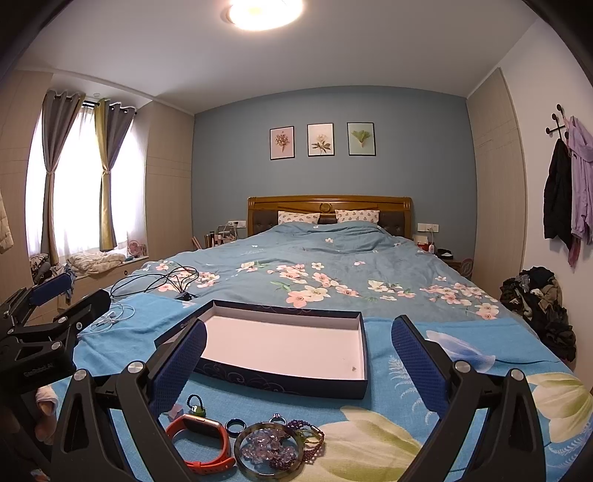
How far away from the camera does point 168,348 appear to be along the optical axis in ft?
0.249

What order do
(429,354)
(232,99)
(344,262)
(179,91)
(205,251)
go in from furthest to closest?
1. (232,99)
2. (179,91)
3. (205,251)
4. (344,262)
5. (429,354)

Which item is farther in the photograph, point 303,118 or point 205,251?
point 303,118

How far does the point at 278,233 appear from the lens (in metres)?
2.080

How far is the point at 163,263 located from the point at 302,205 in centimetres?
158.8

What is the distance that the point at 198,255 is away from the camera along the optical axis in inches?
53.54

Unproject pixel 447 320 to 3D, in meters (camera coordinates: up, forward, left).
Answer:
(-0.179, 0.523, -0.420)

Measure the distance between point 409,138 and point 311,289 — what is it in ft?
7.261

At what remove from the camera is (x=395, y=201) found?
2.142 metres

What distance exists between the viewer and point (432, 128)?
189.8 cm

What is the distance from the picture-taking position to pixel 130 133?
193.3cm

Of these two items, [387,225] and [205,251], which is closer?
[205,251]

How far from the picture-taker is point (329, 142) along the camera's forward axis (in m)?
2.253

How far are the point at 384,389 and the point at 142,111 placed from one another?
3251 mm

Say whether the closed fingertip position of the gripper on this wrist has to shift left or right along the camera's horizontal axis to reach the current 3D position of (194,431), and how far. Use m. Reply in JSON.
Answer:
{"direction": "left", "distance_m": 0.107}

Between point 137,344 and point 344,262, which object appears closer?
point 137,344

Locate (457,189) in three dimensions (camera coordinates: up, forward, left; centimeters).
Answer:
(73.7, 196.6, -175.3)

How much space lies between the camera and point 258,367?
11.25 inches

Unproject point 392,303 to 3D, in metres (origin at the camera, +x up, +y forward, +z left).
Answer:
(-0.146, 0.664, -0.297)

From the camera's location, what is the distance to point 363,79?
1.869 metres

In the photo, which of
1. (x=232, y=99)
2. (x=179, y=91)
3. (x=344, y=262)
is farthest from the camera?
(x=232, y=99)

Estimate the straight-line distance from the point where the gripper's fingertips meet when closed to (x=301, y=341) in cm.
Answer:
24.6

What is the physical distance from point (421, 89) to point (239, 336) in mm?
2969

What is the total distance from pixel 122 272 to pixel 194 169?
1692 millimetres

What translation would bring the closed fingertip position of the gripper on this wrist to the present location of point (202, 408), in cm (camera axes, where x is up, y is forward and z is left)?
(-12.9, 6.3, 10.6)

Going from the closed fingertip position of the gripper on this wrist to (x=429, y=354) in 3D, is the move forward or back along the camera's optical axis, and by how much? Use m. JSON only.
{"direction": "back", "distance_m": 0.057}

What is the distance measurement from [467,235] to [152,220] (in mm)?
3583
